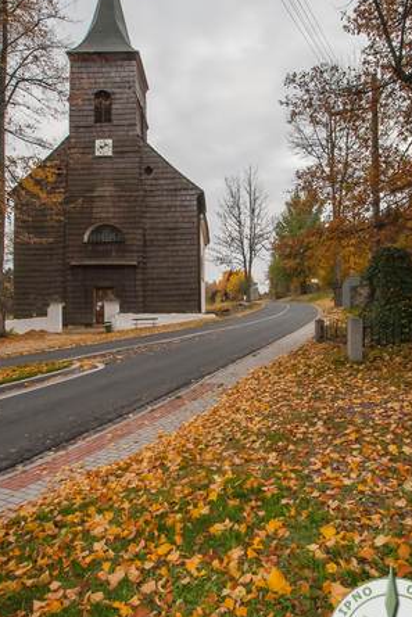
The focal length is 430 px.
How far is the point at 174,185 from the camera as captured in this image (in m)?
28.1

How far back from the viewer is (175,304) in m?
27.5

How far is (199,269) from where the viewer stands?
2831 centimetres

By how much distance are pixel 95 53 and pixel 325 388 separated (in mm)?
27969

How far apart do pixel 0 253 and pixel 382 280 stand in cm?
1798

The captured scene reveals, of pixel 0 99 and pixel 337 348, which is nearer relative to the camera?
pixel 337 348

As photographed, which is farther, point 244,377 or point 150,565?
point 244,377

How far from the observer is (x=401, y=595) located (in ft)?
4.53

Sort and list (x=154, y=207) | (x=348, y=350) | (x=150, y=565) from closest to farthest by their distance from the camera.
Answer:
(x=150, y=565), (x=348, y=350), (x=154, y=207)

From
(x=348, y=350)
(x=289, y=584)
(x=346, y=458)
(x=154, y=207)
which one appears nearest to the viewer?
(x=289, y=584)

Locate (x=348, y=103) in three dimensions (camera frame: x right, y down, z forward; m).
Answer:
(3.70, -5.30, 11.29)

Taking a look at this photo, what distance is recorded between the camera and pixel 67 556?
3.62m

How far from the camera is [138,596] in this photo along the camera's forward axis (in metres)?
2.97

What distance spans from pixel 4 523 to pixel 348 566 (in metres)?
3.53

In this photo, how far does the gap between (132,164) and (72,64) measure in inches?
284

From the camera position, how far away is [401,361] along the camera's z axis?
917 centimetres

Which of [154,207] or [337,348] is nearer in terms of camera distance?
[337,348]

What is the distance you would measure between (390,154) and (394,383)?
670 centimetres

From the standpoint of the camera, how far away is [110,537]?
3828mm

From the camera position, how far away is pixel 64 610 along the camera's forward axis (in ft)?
9.62

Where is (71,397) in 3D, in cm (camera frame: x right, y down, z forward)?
(-304, 202, 970)

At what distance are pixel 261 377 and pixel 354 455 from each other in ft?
18.0

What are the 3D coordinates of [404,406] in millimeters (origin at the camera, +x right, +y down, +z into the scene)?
(2853, 1419, 6064)
